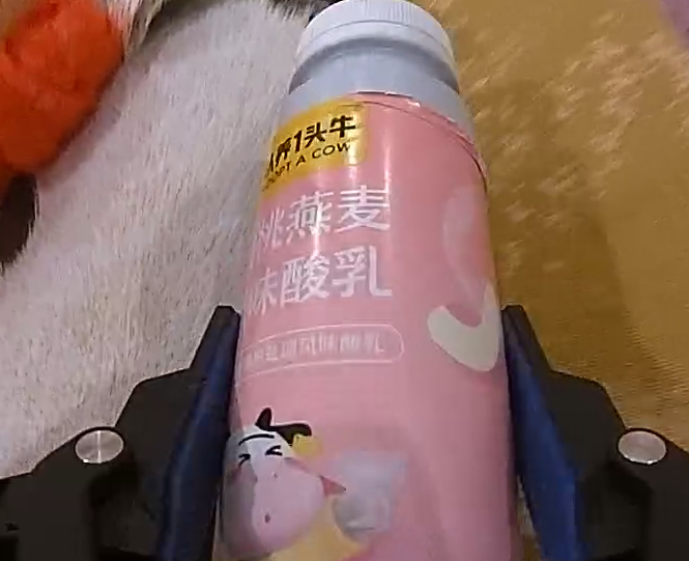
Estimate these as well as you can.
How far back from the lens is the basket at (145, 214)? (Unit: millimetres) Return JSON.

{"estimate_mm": null}

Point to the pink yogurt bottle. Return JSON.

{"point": [375, 411]}

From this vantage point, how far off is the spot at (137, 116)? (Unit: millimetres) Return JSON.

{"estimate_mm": 239}

